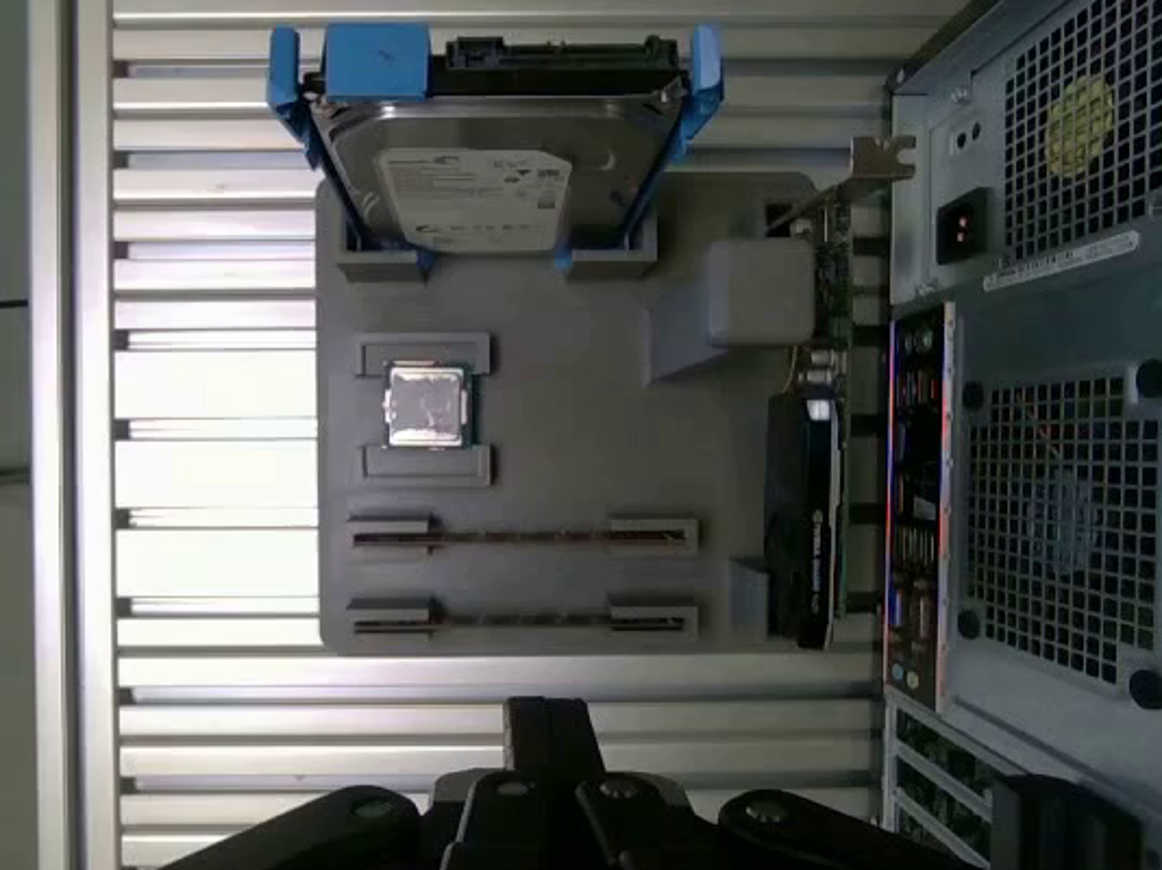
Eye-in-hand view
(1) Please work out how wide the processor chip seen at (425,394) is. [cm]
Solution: 3.5 centimetres
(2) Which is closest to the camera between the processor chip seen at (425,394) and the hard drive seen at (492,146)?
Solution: the hard drive
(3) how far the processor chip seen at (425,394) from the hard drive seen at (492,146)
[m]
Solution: 0.131 metres
